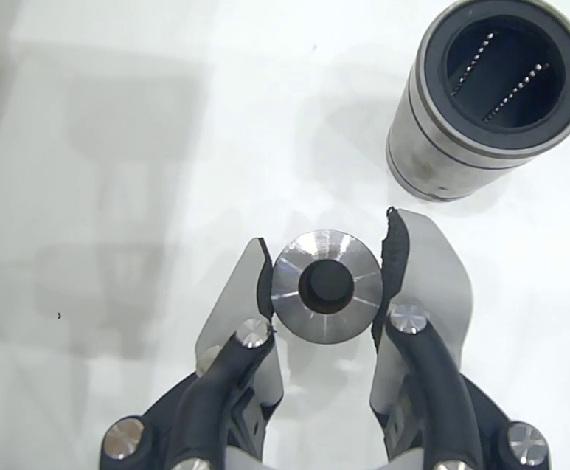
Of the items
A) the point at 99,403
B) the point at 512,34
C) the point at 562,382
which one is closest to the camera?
the point at 512,34

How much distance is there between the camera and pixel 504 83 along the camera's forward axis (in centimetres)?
11.6

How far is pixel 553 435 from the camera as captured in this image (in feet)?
0.446

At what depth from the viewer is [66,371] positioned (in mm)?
180

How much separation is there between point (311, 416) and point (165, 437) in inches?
3.75

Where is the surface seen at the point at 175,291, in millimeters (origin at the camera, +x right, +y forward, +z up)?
(-52, 174, -27)

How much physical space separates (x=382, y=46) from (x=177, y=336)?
0.170 m

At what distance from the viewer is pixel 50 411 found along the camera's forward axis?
180mm

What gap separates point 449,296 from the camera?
88 mm

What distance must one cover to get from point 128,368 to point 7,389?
66 millimetres

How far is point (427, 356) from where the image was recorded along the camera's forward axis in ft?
0.244

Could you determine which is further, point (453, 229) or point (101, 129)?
point (101, 129)

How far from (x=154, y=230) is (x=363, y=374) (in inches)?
4.71

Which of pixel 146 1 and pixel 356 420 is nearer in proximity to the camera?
pixel 356 420

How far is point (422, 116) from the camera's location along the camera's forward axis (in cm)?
10.0

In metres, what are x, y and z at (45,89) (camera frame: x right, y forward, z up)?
(-0.124, 0.196, 0.075)

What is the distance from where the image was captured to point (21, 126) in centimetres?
19.7

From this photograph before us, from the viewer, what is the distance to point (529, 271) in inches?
5.69

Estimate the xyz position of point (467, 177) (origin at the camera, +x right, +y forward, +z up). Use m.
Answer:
(0.061, 0.111, 0.020)

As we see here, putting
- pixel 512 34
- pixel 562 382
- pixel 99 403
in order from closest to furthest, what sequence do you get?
pixel 512 34, pixel 562 382, pixel 99 403

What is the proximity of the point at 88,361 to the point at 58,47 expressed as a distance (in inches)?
6.39

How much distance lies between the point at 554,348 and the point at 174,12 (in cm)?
24.8

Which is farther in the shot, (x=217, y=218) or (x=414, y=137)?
(x=217, y=218)
